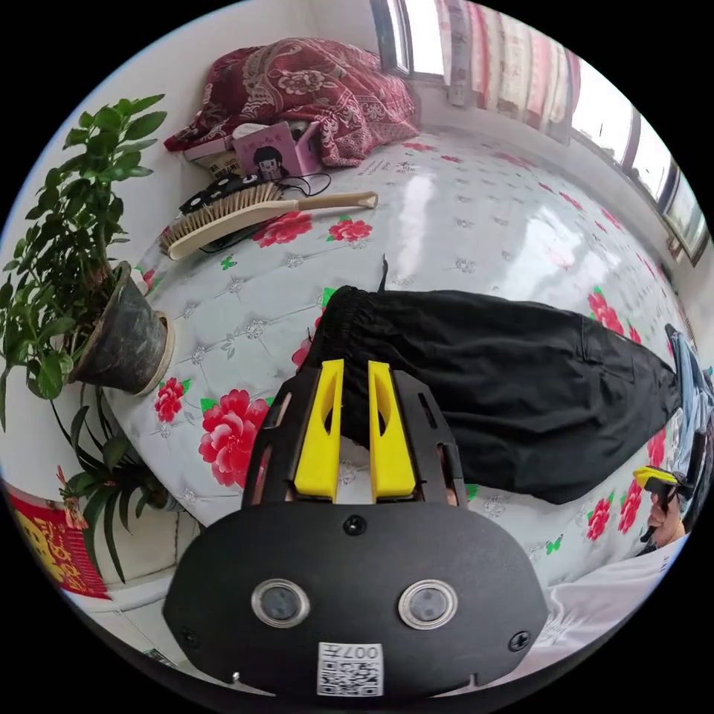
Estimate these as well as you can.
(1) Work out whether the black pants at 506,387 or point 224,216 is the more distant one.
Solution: Point 224,216 is deeper.
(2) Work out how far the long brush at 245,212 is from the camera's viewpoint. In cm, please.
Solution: 33.2 cm or so.
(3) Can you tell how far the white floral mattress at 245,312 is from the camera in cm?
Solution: 31.0 cm or so.
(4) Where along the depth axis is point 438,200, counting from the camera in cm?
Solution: Maybe 39.4 cm.
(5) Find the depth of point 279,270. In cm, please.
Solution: Approximately 33.5 cm.
